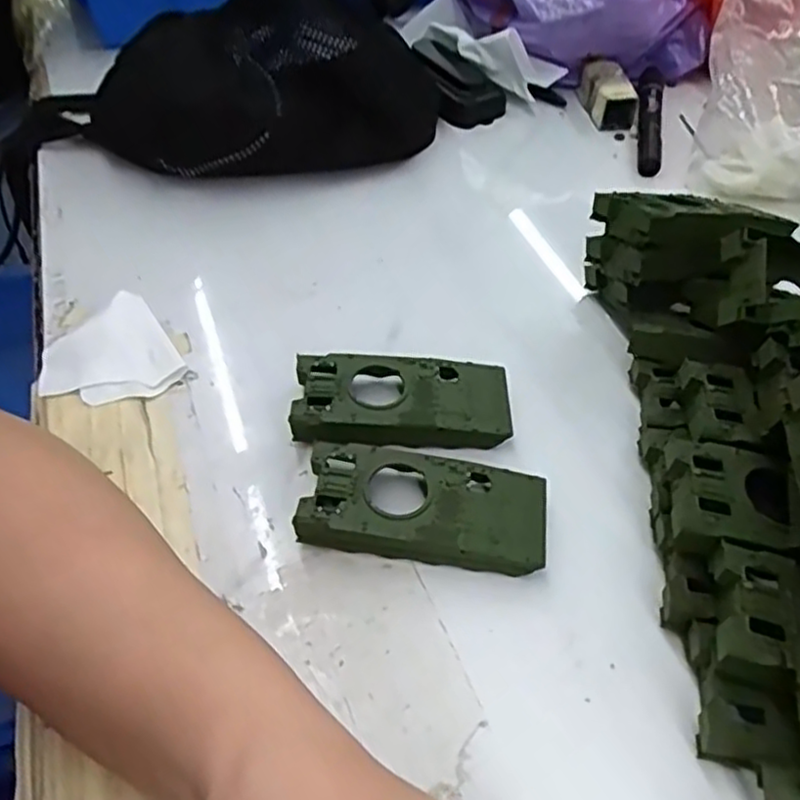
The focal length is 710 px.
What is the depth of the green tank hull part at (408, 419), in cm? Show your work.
Edges: (292, 402), (510, 410)
Real size ≈ 10.7 cm
Size in pixels = sqrt((510 - 292)^2 + (410 - 402)^2) = 218 px
Depth = focal length * real size / size in pixels = 710 * 10.7 / 218 = 34.8 cm
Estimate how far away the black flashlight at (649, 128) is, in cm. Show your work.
Edges: (650, 66), (650, 176)
Real size ≈ 8.4 cm
Size in pixels = 176 - 66 = 110 px
Depth = focal length * real size / size in pixels = 710 * 8.4 / 110 = 54.2 cm
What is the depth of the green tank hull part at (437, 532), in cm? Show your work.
Edges: (300, 499), (545, 535)
Real size ≈ 10.8 cm
Size in pixels = sqrt((545 - 300)^2 + (535 - 499)^2) = 248 px
Depth = focal length * real size / size in pixels = 710 * 10.8 / 248 = 30.9 cm
